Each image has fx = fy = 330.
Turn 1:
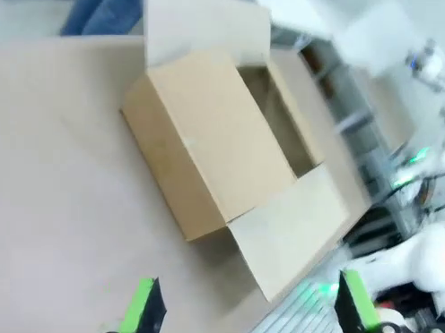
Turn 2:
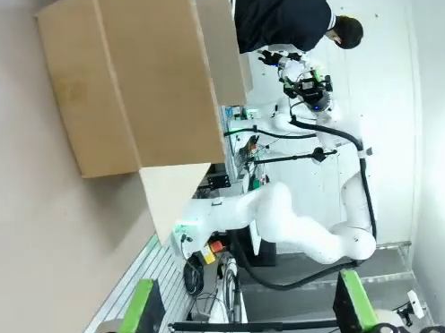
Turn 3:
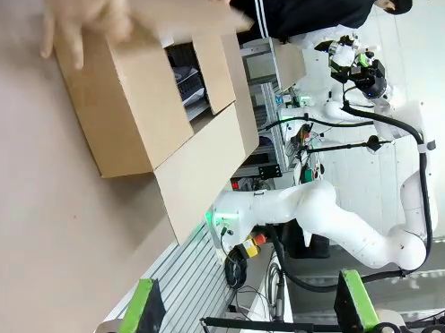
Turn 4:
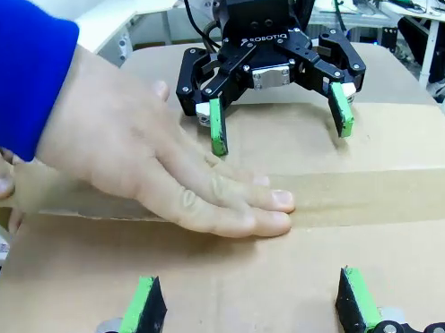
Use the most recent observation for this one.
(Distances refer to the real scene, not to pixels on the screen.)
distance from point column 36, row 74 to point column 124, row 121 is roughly 5 centimetres
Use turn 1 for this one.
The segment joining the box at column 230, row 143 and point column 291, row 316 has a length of 57 centimetres.
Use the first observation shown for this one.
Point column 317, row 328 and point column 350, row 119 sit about 143 centimetres from each other.
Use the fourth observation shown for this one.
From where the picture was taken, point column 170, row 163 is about 16 centimetres away.
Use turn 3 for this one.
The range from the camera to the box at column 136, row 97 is 40 centimetres.
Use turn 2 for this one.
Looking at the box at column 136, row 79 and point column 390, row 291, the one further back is point column 390, row 291.
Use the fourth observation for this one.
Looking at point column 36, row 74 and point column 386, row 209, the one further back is point column 386, row 209.
